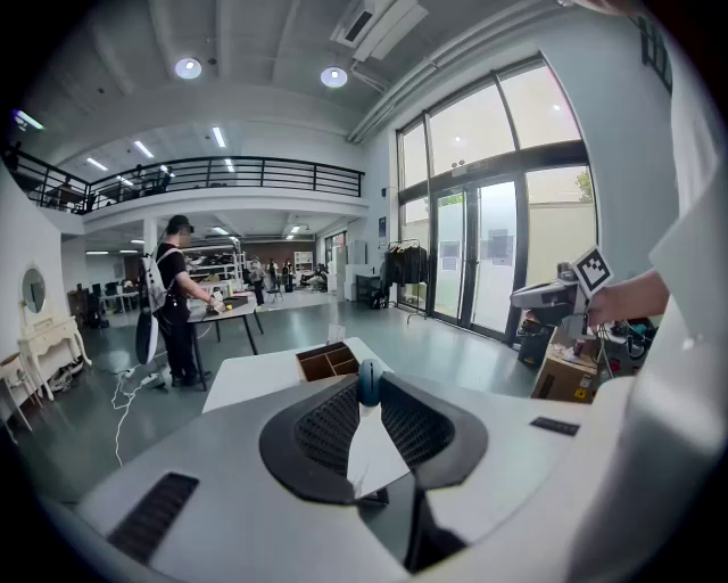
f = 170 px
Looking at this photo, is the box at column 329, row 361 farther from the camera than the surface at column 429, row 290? nope
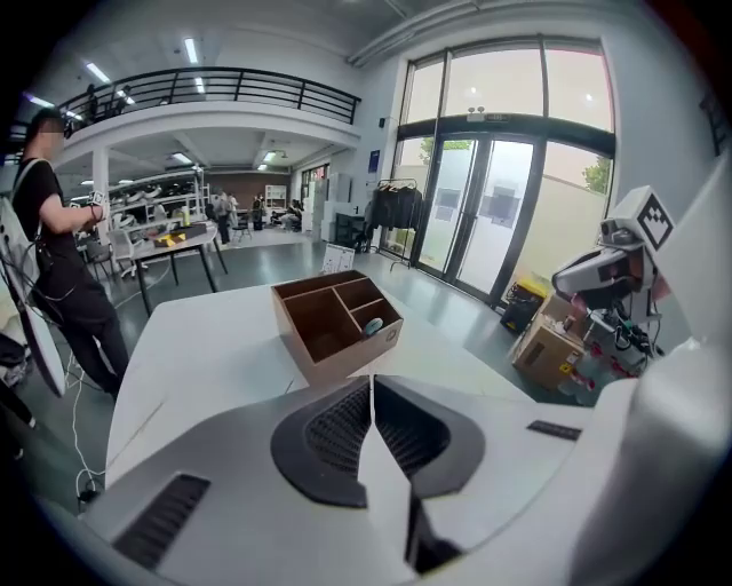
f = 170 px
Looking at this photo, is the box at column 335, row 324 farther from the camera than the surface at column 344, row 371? yep
